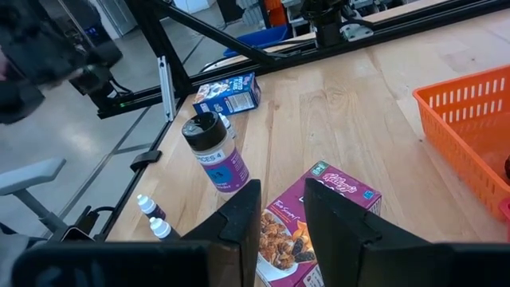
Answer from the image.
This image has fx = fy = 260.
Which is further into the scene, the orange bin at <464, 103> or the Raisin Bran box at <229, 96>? the Raisin Bran box
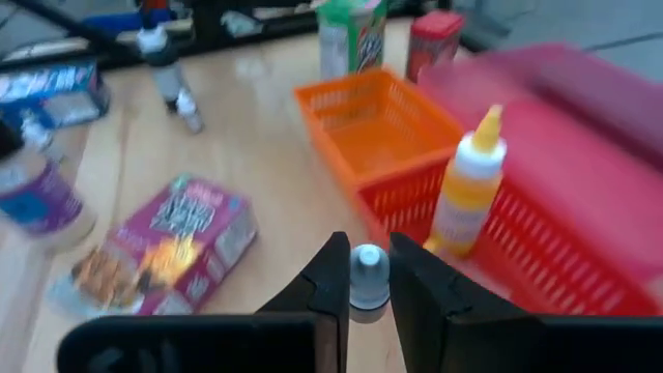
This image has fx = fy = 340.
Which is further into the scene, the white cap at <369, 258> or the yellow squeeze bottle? the yellow squeeze bottle
